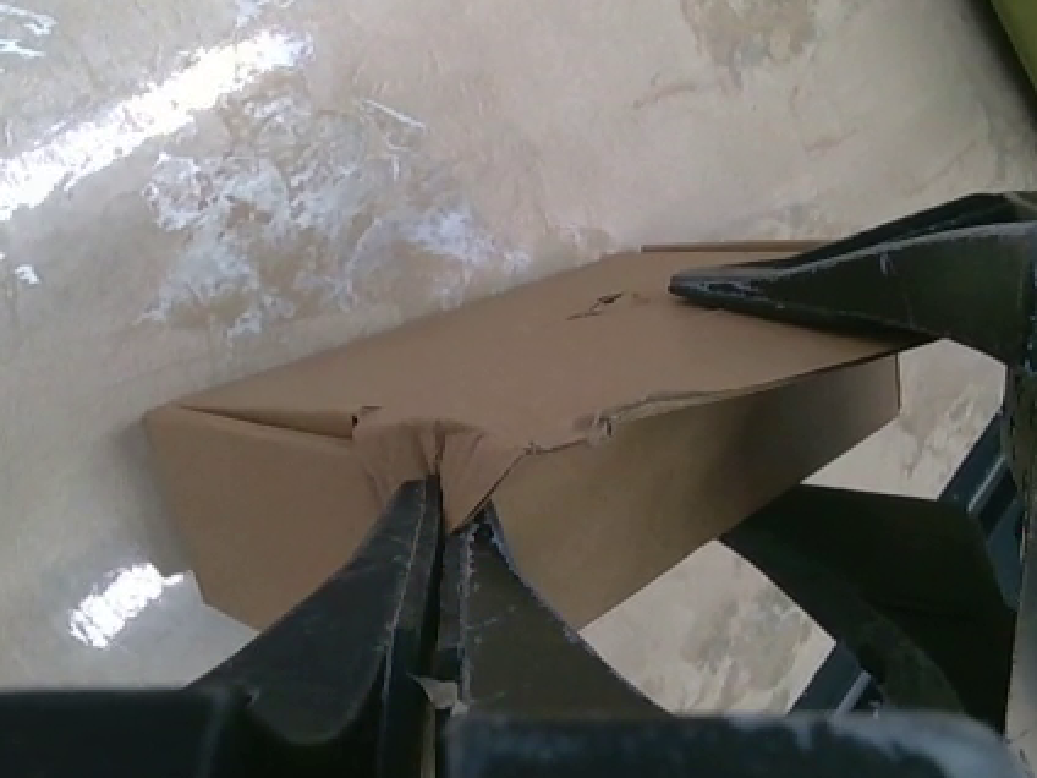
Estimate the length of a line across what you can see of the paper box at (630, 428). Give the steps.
Actual span ≈ 16.9 cm
Edges: (197, 573), (889, 343)
Apparent span = √((889 - 197)² + (573 - 343)²) = 729 px
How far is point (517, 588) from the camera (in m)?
0.099
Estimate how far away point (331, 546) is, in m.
0.187
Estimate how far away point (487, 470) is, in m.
0.142
